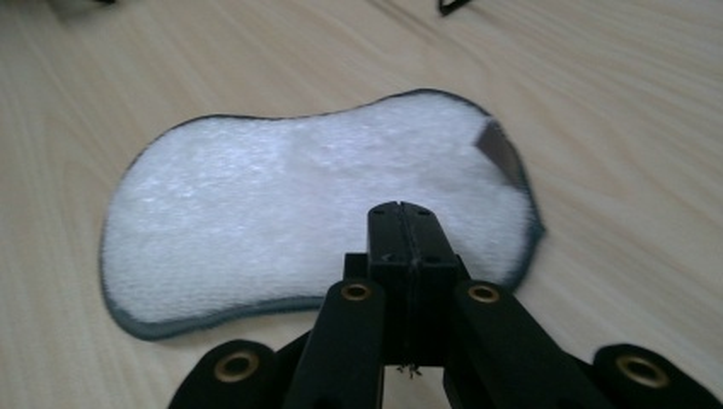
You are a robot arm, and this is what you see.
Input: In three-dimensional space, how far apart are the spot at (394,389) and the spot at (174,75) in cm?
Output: 19.7 cm
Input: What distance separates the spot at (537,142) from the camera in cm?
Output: 16.0 cm
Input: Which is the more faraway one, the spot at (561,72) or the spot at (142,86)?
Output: The spot at (142,86)
